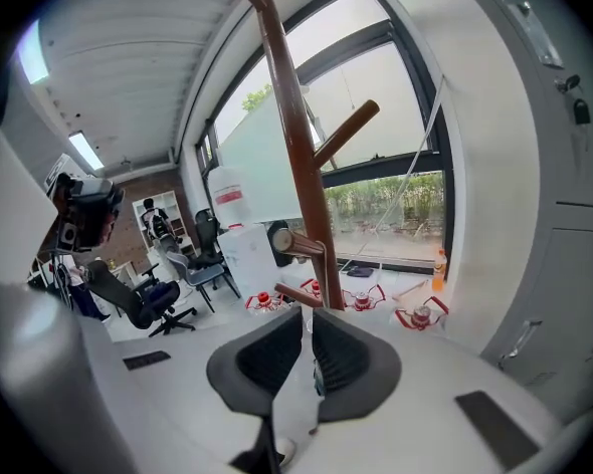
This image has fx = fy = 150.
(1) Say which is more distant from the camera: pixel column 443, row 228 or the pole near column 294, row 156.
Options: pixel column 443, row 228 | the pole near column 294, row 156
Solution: pixel column 443, row 228
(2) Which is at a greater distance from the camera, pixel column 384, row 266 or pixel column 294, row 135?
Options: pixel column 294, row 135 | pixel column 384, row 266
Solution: pixel column 384, row 266
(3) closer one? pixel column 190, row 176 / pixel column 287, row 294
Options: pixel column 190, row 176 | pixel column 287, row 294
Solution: pixel column 287, row 294
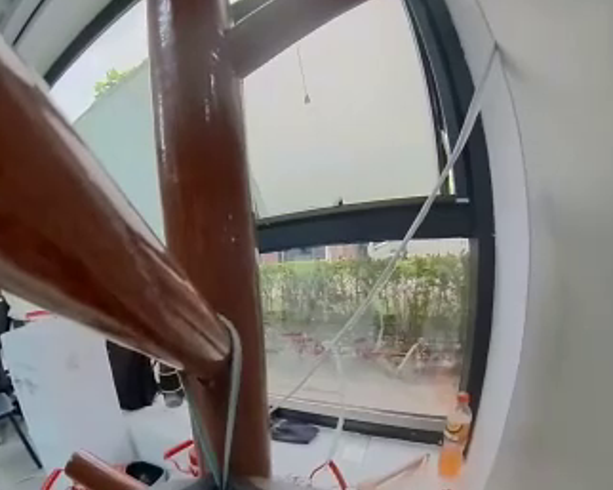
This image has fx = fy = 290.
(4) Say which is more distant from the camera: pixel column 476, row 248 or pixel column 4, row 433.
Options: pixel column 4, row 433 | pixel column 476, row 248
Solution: pixel column 4, row 433
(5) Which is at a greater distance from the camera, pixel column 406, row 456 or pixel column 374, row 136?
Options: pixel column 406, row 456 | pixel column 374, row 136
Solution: pixel column 374, row 136
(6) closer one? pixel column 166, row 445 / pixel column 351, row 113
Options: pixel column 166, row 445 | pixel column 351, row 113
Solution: pixel column 166, row 445
